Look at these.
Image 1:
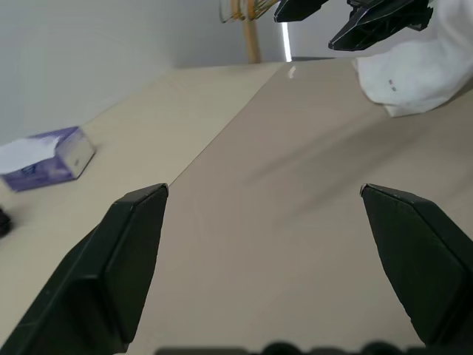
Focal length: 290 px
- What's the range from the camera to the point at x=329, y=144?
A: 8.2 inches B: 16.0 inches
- B
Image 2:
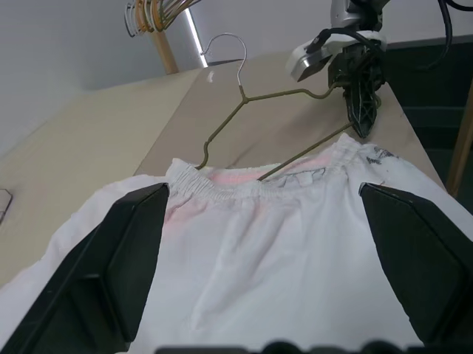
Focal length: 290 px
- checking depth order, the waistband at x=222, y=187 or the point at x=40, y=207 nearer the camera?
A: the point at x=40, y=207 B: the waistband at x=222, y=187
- B
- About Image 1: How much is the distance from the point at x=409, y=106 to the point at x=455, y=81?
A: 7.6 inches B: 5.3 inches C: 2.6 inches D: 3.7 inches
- D
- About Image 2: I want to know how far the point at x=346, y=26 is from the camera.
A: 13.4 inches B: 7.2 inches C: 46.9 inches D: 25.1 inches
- A
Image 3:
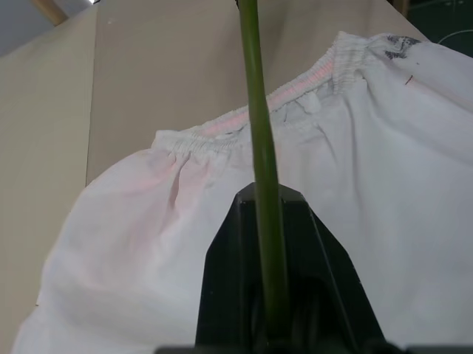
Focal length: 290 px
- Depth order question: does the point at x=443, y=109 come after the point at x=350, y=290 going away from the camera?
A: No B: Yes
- B
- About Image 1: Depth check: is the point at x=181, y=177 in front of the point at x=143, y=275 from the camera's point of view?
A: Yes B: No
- B
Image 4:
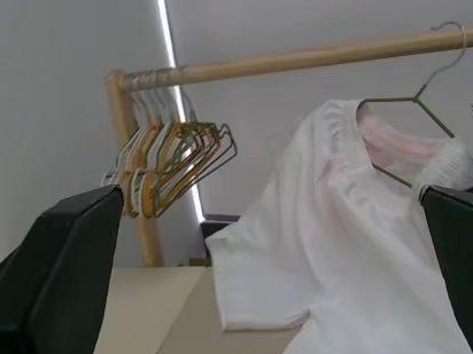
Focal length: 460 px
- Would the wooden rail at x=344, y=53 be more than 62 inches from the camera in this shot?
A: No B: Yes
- A
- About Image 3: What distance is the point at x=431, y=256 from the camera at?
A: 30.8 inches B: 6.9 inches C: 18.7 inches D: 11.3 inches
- B
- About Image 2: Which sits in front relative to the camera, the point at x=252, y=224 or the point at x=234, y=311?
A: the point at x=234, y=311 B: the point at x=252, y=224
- A
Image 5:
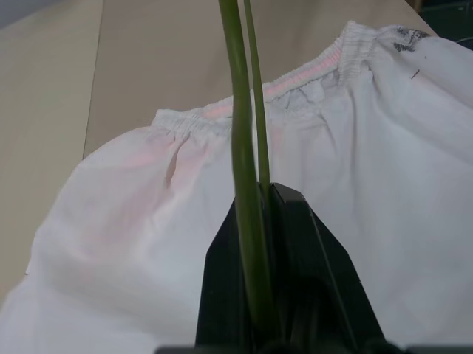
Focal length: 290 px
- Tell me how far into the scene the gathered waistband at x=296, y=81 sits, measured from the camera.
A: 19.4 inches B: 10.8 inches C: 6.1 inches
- B
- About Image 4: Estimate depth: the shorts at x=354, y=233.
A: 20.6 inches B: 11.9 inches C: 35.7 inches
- A
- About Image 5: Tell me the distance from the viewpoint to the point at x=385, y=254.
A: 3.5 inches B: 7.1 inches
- B
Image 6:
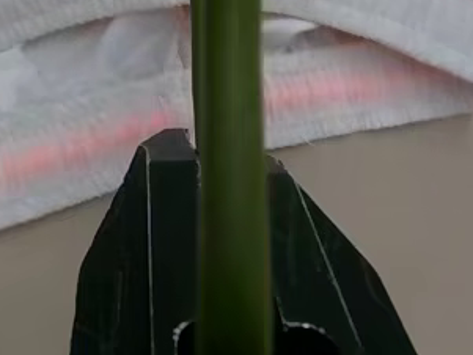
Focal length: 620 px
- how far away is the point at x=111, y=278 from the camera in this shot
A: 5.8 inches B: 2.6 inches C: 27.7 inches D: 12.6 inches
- B
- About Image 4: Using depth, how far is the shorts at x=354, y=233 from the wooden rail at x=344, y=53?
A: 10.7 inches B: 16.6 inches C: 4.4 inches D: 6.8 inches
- A
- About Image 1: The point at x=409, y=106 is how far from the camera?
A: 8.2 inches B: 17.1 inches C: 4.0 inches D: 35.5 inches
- B
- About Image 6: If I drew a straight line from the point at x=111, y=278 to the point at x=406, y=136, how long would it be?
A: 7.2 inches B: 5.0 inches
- A
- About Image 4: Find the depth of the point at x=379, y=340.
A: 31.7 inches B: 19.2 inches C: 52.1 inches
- B
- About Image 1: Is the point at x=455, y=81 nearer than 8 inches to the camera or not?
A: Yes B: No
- B
